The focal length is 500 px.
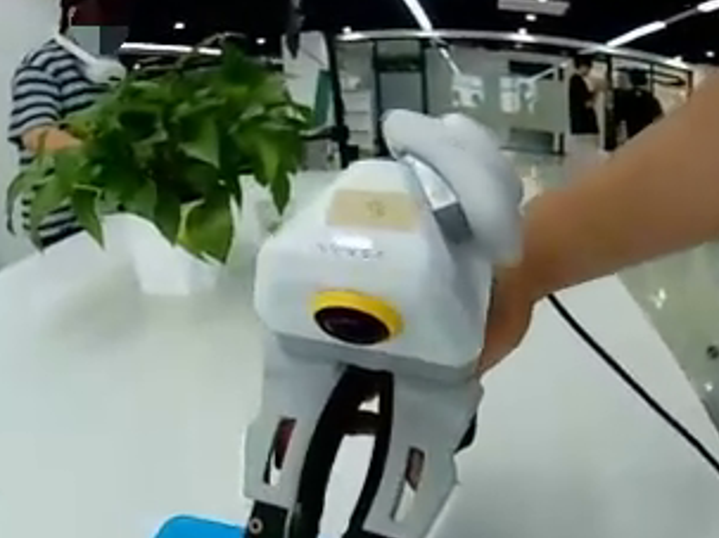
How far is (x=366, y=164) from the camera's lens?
15.7 cm

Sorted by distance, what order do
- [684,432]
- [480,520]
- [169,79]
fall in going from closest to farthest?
1. [480,520]
2. [684,432]
3. [169,79]

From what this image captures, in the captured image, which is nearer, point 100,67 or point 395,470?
point 395,470

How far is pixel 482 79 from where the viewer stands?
574.4 centimetres

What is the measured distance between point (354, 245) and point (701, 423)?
40.1 centimetres

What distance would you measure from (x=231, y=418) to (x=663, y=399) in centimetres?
39.0

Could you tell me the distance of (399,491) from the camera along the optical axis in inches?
6.38

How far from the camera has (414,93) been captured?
19.682 ft

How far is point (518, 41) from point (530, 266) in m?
6.25

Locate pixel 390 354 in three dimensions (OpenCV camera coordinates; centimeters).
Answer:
(1.1, 2.9, 16.9)

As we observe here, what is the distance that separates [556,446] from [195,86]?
0.57 meters

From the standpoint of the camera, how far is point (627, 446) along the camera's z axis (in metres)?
0.33

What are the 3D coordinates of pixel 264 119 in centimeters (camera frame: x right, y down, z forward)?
(-10.9, -18.6, 59.0)

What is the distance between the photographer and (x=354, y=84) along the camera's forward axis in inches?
240.16

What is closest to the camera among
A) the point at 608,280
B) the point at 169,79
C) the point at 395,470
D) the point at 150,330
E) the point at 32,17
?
the point at 395,470

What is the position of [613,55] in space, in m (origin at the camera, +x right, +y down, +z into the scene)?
(3.024, -2.676, 5.036)

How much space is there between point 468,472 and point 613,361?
23.5 centimetres

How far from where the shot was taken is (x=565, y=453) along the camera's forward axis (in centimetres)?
33.0

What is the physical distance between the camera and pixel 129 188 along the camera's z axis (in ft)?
1.70

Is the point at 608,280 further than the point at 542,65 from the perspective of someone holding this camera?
No

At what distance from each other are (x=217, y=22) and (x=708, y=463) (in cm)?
558.0

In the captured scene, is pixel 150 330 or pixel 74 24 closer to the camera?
pixel 150 330

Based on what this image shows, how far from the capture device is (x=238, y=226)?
3.284 ft
